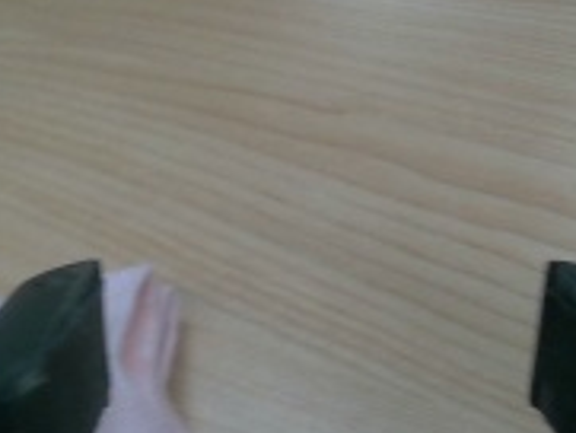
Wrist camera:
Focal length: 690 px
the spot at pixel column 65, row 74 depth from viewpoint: 25.9 centimetres
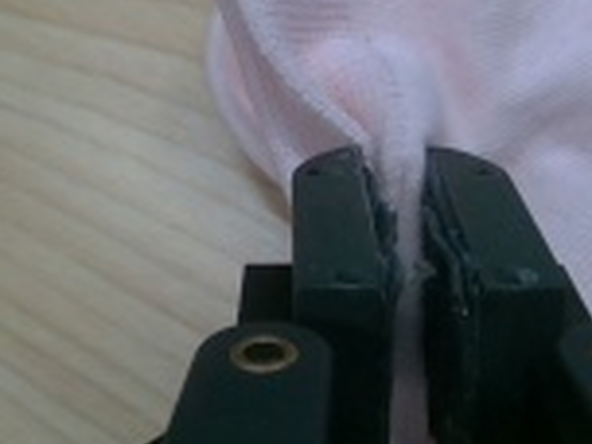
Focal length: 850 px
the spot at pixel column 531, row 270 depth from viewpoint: 7.6 centimetres
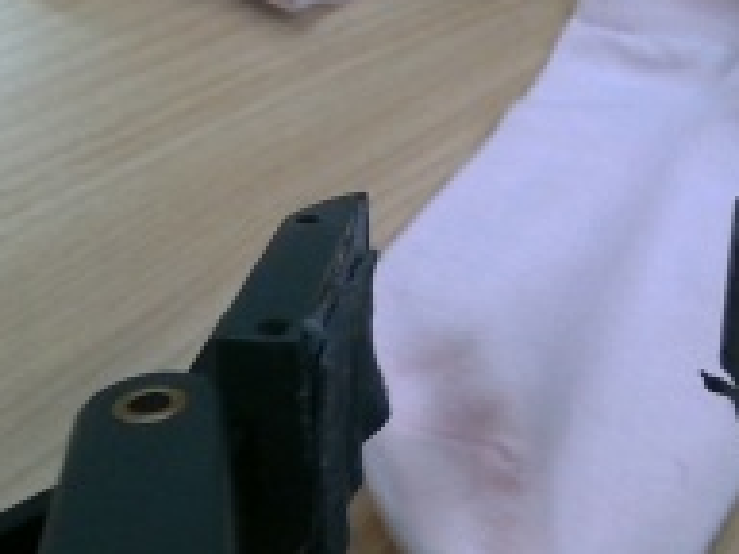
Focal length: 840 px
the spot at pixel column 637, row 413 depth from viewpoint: 14.2 centimetres
